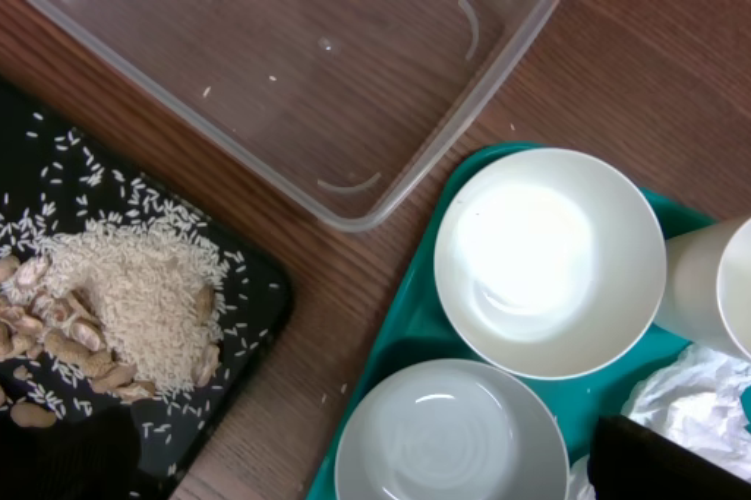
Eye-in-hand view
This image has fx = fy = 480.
Should the gripper move right or left so that it ends up farther from the white cup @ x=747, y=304?
1) right 2) left
2)
Choose right or left: which side of the white cup is the white bowl @ x=450, y=459 on in the image?
1) left 2) right
1)
Which way does the white cup have to go in the picture to reach the white bowl @ x=450, y=459? Up or down?
1) up 2) down
2)
Would the fingertips overshoot the level of the white cup were the gripper moved 100 mm forward along its axis?
1) Yes 2) No
2)
